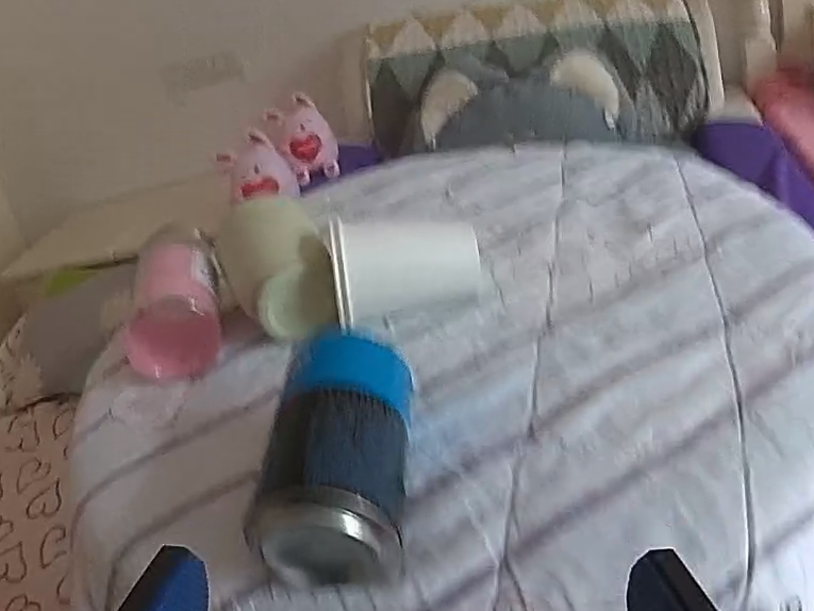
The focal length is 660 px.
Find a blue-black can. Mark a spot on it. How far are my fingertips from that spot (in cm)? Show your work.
Where the fingertips would meet: pixel (420, 569), depth ~ 12.9 cm
Blue-black can: pixel (322, 521), depth ~ 24.5 cm
Ahead = object depth - fingertip depth = 24.5 - 12.9 = 11.6 cm
Right of the fingertips ~ -3.6 cm
Down from the fingertips ~ 1.4 cm
Straight-line distance = sqrt(ahead**2 + right**2 + down**2) = sqrt(11.6**2 + (-3.6)**2 + 1.4**2) = 12.2 cm
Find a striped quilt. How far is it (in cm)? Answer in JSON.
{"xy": [666, 372], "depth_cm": 33.6}
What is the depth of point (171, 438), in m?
0.387
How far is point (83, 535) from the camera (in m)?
0.356
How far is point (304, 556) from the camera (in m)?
0.258
